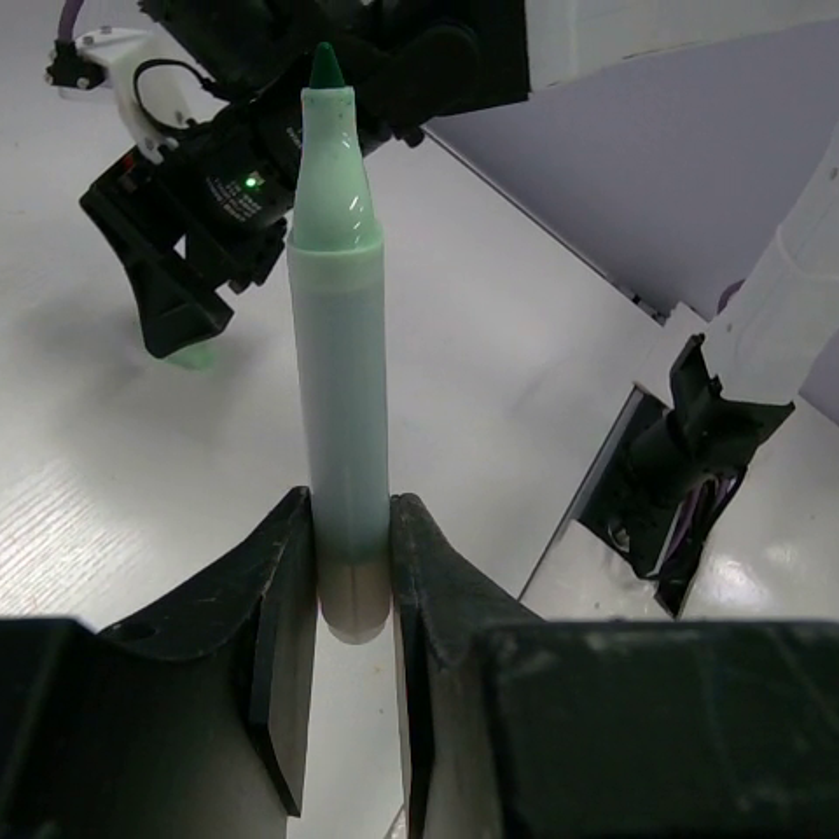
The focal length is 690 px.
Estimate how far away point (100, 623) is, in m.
0.362
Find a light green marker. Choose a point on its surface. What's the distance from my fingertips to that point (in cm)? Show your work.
Where the fingertips would meet: at (355, 503), depth ≈ 14.9 cm
Light green marker: at (336, 243), depth ≈ 9.4 cm
Ahead = object depth - fingertip depth = 9.4 - 14.9 = -5.5 cm
Right of the fingertips ≈ -0.1 cm
Down from the fingertips ≈ -4.2 cm
Straight-line distance = √(ahead² + right² + down²) = √((-5.5)² + (-0.1)² + (-4.2)²) = 6.9 cm
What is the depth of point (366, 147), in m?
0.333
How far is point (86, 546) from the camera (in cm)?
38.1
